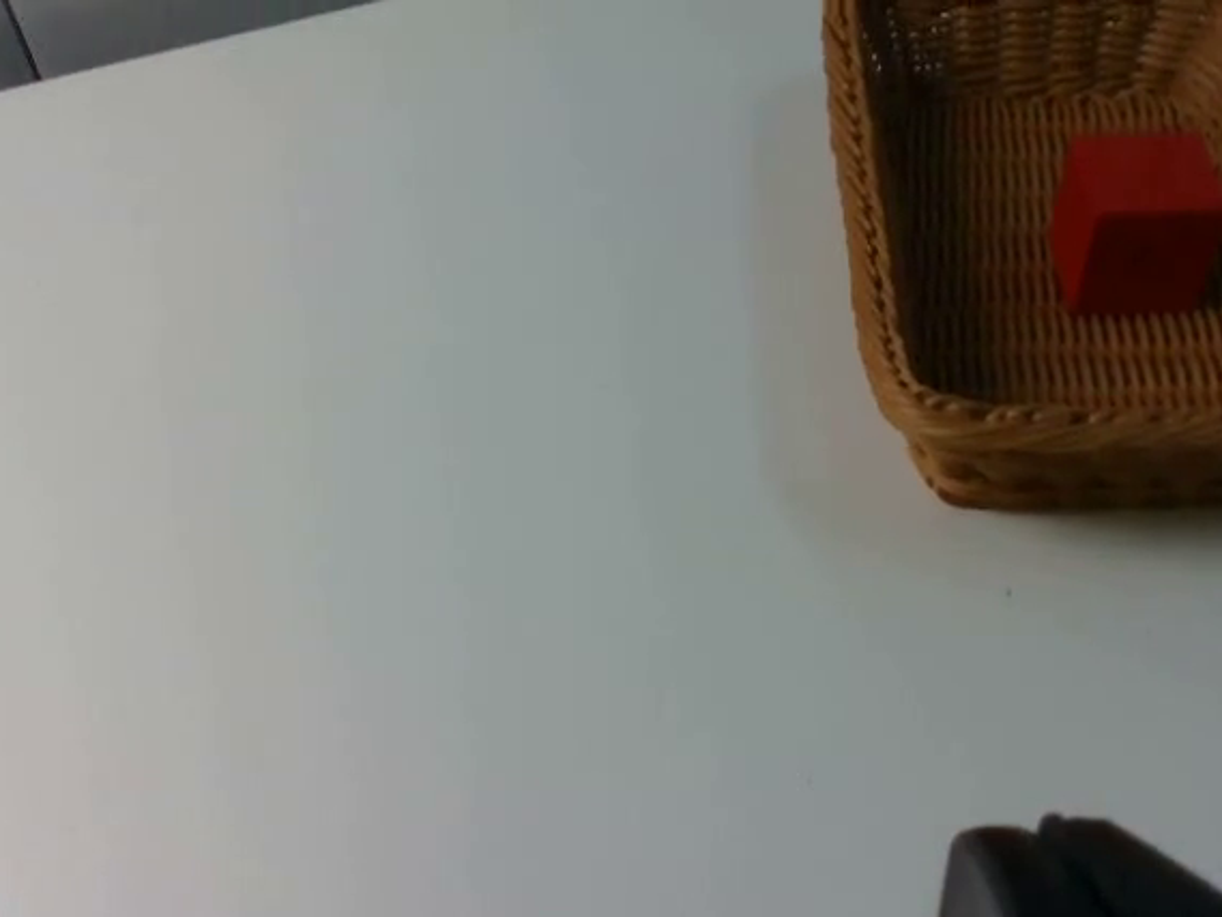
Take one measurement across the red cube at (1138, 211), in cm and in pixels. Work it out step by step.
True span ~ 6.8 cm
Edge pixels: (1138, 136), (1138, 312)
Span in pixels = 312 - 136 = 176 px
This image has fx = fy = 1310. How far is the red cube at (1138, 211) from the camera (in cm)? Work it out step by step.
Distance = focal length * true span / span in pixels = 1310 * 6.8 / 176 = 50.6 cm
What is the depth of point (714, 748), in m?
0.441
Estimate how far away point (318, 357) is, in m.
0.571
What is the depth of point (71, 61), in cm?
77.4
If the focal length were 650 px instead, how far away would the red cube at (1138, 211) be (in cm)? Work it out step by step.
Distance = focal length * true span / span in pixels = 650 * 6.8 / 176 = 25.1 cm
